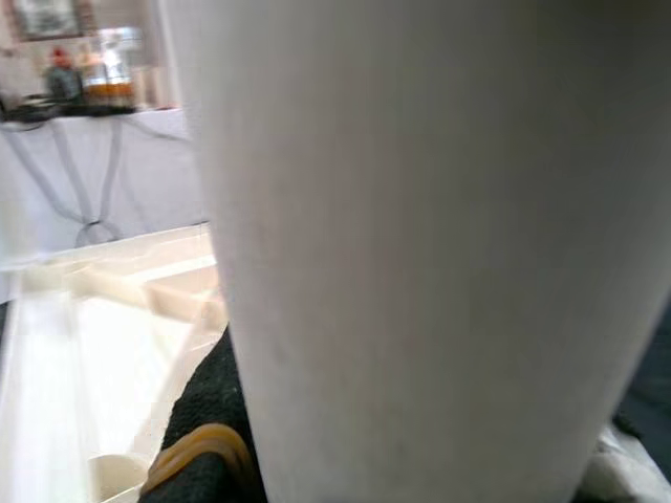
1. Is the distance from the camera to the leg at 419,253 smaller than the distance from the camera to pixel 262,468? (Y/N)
Y
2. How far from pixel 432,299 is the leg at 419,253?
0.6 cm
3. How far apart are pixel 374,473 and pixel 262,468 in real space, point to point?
2.0 cm
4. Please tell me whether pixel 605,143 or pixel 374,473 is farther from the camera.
pixel 374,473
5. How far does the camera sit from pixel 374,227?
4.9 cm
